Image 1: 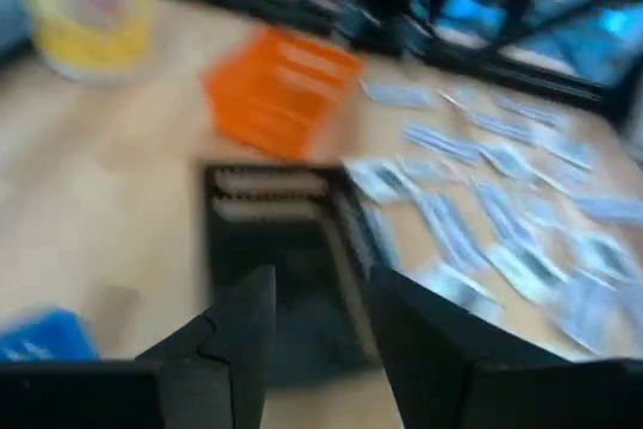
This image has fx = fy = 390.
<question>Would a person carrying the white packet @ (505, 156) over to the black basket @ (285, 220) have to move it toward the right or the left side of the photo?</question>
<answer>left</answer>
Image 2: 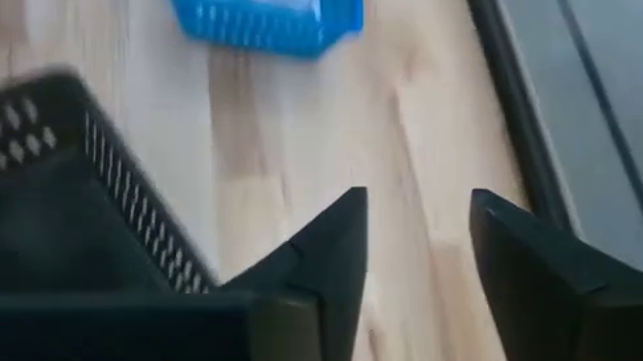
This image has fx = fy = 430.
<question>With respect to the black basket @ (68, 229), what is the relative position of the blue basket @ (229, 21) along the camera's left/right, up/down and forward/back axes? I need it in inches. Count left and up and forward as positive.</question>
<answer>-2.5, 4.4, 1.7</answer>
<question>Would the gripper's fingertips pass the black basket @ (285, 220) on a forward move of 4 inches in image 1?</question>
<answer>No.</answer>
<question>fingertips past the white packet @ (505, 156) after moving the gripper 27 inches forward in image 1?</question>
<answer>Yes.</answer>
